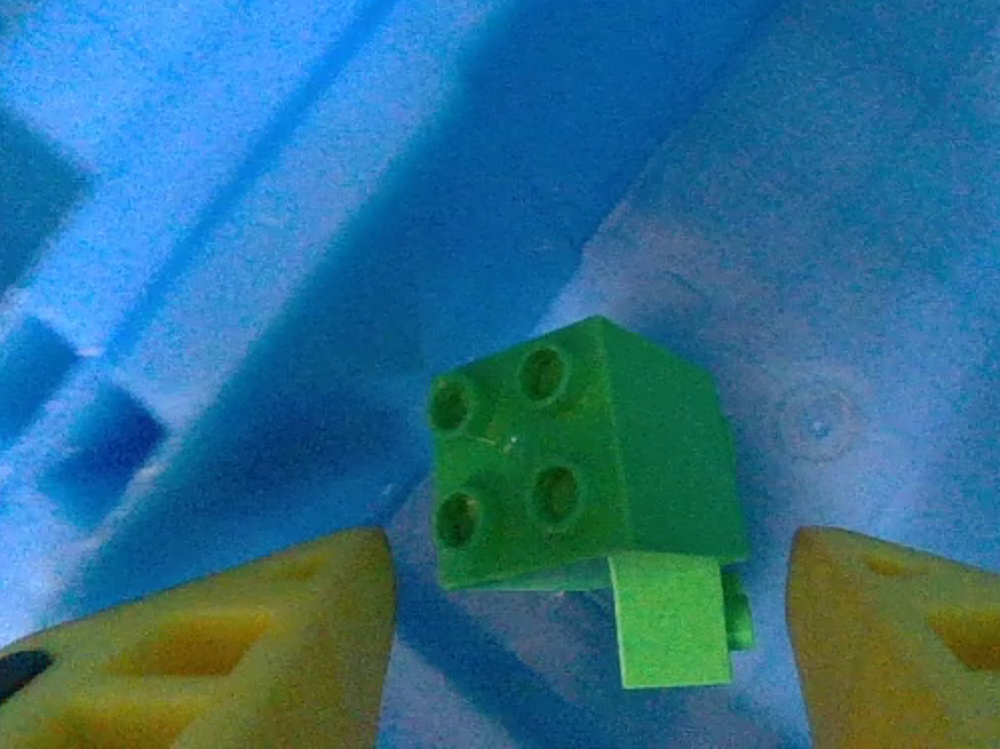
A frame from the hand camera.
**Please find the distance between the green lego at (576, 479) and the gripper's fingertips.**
11 mm

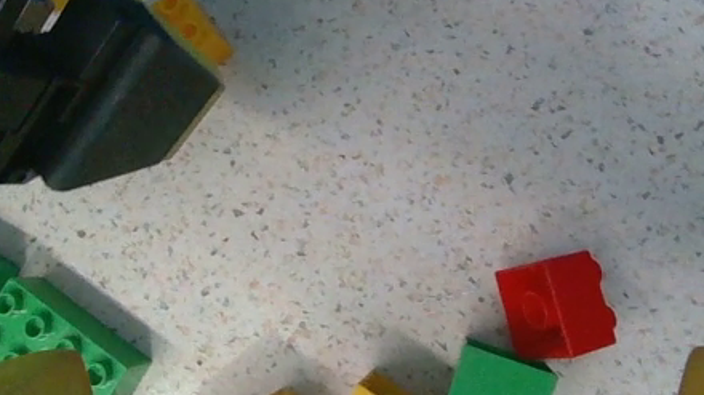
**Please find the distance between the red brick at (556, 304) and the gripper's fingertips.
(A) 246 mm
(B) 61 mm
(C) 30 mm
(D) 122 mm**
(D) 122 mm

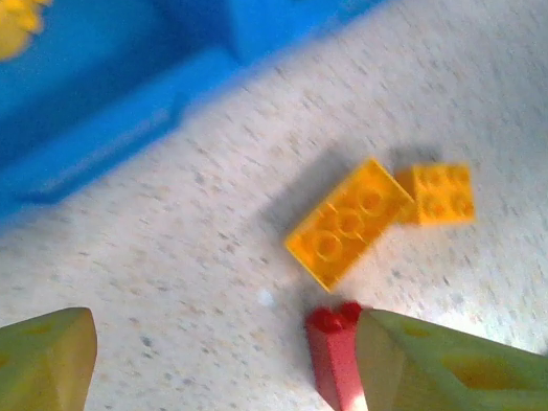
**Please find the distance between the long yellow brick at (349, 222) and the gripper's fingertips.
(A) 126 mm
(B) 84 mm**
(A) 126 mm

